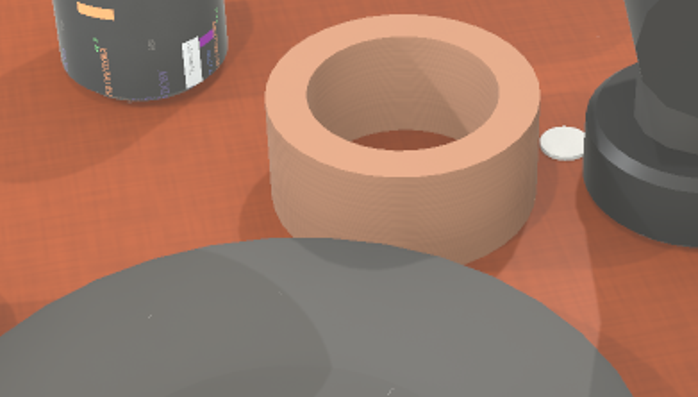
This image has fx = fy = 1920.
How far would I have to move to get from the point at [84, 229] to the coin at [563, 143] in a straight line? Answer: They're about 7.9 in apart.
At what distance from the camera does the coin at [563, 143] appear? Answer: The coin at [563, 143] sits about 31.6 in away.
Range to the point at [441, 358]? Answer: Around 27.4 in.
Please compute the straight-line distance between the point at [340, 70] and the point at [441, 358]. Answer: It comes to 5.8 in.
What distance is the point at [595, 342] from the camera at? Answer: Somewhere near 28.1 in.
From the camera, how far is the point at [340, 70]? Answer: About 31.0 in.
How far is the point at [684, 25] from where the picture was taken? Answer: Its depth is about 27.2 in.
